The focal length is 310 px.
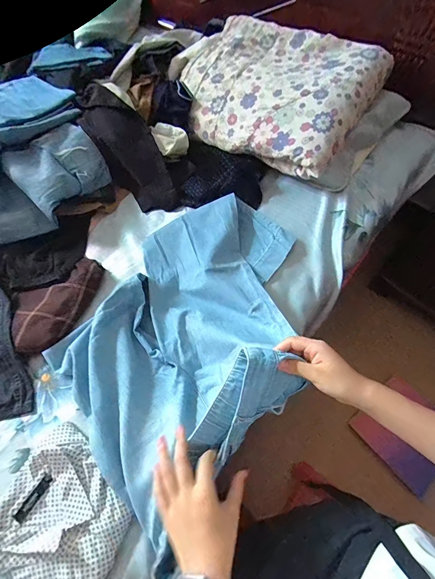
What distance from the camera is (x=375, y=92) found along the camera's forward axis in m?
0.78

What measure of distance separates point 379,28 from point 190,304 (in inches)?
38.24

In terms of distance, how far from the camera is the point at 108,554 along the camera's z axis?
0.46m

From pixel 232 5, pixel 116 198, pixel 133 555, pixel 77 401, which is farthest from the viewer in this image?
pixel 232 5

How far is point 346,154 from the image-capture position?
0.79 meters

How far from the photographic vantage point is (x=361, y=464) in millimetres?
1022

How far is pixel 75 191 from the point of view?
2.478 feet

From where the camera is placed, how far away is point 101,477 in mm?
494

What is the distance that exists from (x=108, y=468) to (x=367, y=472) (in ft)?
2.96

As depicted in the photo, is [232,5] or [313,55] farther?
[232,5]

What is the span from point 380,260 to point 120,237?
3.043ft

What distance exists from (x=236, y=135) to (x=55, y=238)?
52.9cm

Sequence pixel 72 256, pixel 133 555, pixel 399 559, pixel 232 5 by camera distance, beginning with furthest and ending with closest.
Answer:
1. pixel 232 5
2. pixel 72 256
3. pixel 133 555
4. pixel 399 559

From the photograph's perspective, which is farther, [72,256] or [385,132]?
[385,132]

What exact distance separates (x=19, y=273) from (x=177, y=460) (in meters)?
0.56

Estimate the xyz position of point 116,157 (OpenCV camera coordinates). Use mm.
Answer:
(-265, -347, 804)

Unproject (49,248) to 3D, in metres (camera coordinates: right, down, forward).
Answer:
(-0.401, -0.098, 0.731)

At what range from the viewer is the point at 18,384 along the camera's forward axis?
0.59m

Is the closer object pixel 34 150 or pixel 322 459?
pixel 34 150

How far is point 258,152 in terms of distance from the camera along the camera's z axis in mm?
780

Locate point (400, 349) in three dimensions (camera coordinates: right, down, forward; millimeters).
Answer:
(802, 263, 1342)

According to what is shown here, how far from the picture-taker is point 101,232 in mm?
779

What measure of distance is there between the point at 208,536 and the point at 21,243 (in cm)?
70.2
